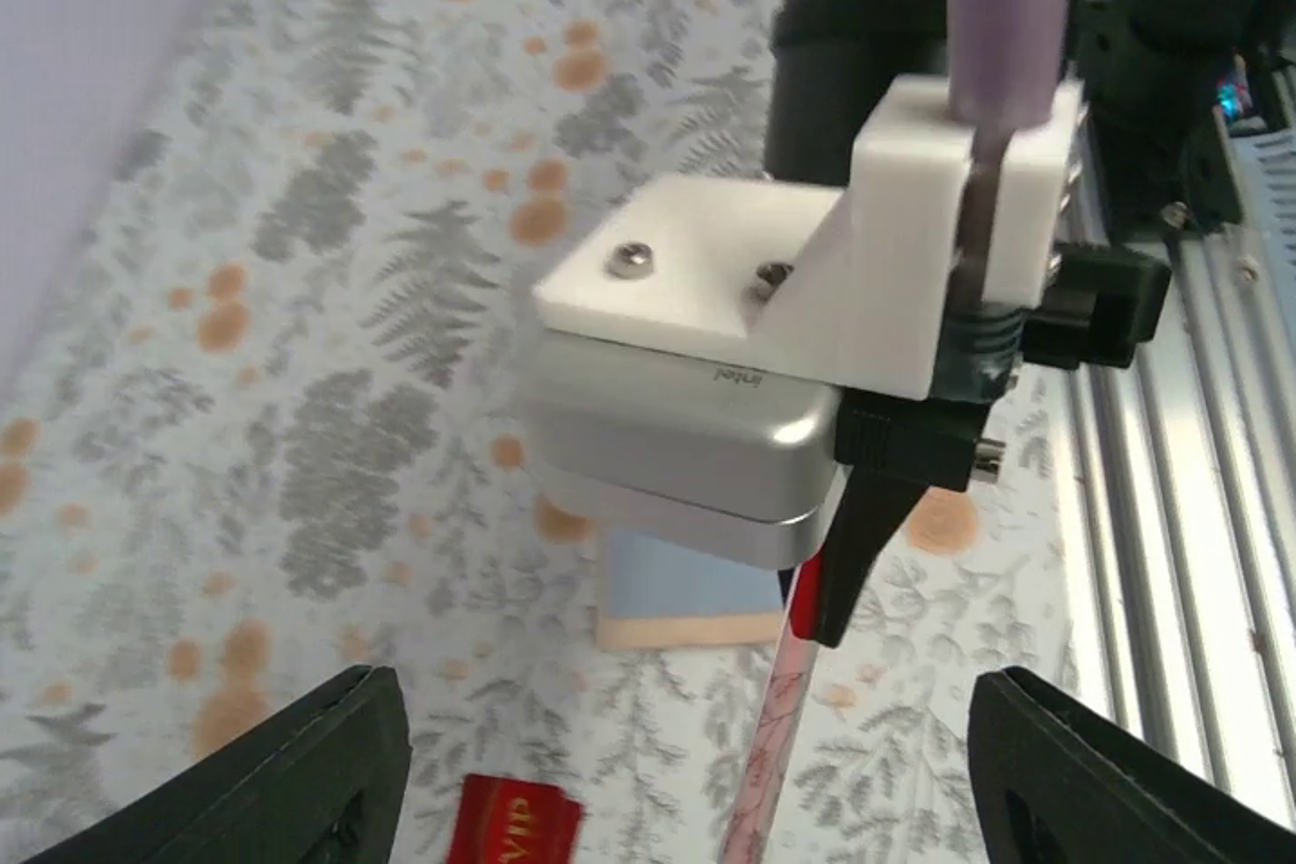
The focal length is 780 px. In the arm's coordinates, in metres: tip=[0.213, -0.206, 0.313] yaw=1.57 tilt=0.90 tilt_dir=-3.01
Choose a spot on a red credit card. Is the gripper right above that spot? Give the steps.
Red credit card: at (517, 819)
Going straight down, the gripper lands at: (802, 779)
Error right in the picture ≈ -0.139 m
Error up in the picture ≈ -0.017 m
Picture right, in the arm's axes = (cos(yaw), sin(yaw)) = (cos(1.57), sin(1.57)) = (0.001, 1.000)
Picture up, in the arm's axes = (-sin(yaw), cos(yaw)) = (-1.000, 0.001)
Move = error right × picture right + error up × picture up = -0.139 × (0.001, 1.000) + (-0.017) × (-1.000, 0.001) = (0.017, -0.139) m
Goal = tip + move = (0.213, -0.206) + (0.017, -0.139) = (0.230, -0.345) m
Distance to move = √(0.017² + (-0.139)²) = 0.140 m
Lined up (within 0.02 m)? 0.140 ≥ 0.02, so no
